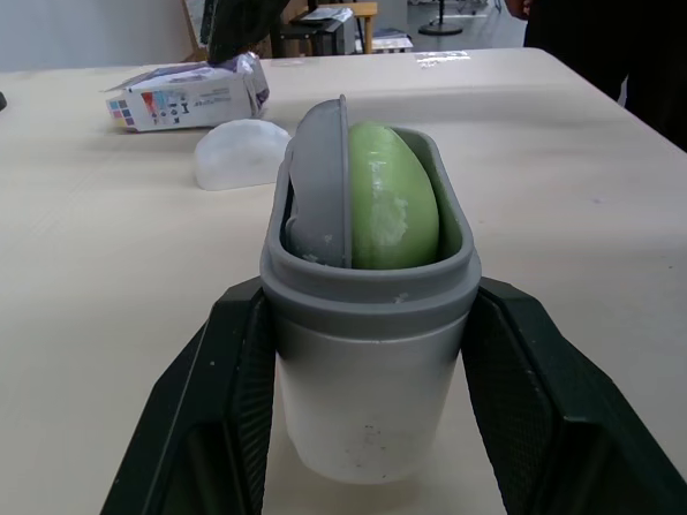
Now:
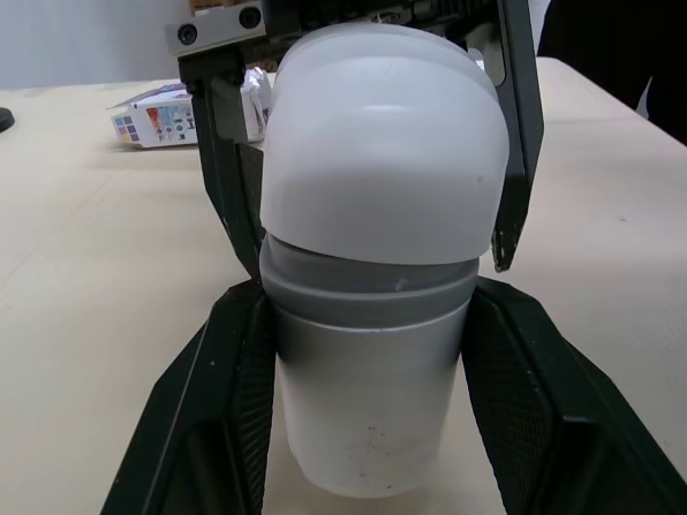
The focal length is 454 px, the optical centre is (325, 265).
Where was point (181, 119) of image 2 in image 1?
[176, 103]
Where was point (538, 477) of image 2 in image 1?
on the gripper
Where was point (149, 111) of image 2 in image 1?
[144, 95]
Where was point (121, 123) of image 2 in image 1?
[116, 107]
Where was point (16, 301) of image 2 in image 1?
[20, 275]
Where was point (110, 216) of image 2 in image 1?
[107, 196]
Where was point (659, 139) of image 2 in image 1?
[636, 127]
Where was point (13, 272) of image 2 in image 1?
[15, 248]
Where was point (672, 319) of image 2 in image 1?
[635, 291]
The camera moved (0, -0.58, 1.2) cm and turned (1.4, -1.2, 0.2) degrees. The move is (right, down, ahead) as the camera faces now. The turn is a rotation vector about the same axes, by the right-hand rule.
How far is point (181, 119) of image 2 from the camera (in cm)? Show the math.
Match in image 1: (176, 103)
Lens distortion: small
Without the rotation = (176, 103) rotated by (-1.4, 1.2, -0.2) degrees = (187, 117)
Disparity in x = 187 - 181 = 6 px, too small to triangulate
Depth ≈ 33.8 cm
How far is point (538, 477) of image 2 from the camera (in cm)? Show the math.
Match in image 1: it moves with the camera, so can't triangulate
Depth ≈ 6.3 cm
